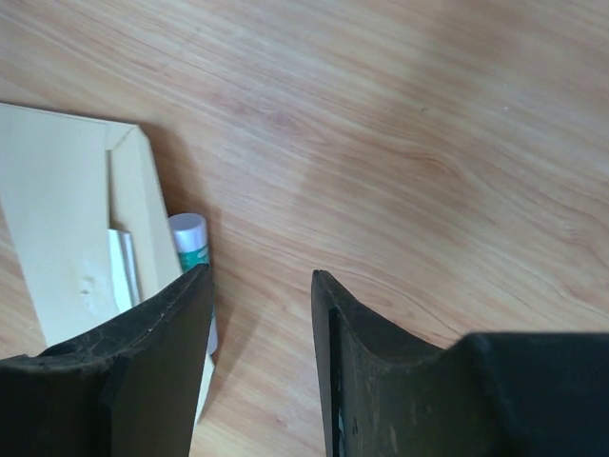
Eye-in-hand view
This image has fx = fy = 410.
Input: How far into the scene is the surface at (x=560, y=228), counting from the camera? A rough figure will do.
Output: The z-distance from the camera to the surface at (x=560, y=228) is 158 mm.
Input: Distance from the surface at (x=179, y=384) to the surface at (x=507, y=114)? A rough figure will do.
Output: The vector from the surface at (x=507, y=114) to the surface at (x=179, y=384) has a length of 135 mm.
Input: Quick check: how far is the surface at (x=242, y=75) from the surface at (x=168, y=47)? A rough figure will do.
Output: The Euclidean distance from the surface at (x=242, y=75) to the surface at (x=168, y=47) measures 34 mm.
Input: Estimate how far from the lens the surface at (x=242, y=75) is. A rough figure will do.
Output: Looking through the camera, the surface at (x=242, y=75) is about 163 mm away.
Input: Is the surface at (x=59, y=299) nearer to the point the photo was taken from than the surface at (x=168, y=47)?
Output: No
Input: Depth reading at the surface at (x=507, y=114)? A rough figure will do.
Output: In this image, the depth of the surface at (x=507, y=114) is roughly 145 mm.
